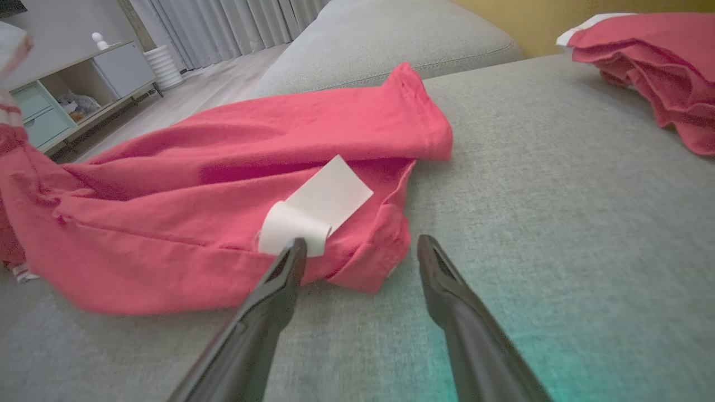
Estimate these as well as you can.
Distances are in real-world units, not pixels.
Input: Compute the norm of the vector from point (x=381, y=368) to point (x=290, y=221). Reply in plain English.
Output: Straight line: 6.4 cm.
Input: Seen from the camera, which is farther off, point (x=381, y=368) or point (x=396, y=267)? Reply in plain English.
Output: Point (x=396, y=267) is further away.
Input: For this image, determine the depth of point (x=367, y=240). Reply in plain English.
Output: The depth is 10.9 cm.
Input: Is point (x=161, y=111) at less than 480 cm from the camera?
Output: Yes.
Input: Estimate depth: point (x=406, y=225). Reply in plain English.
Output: 12.5 cm, roughly.
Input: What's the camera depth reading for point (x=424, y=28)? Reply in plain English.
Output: Around 53.2 cm.
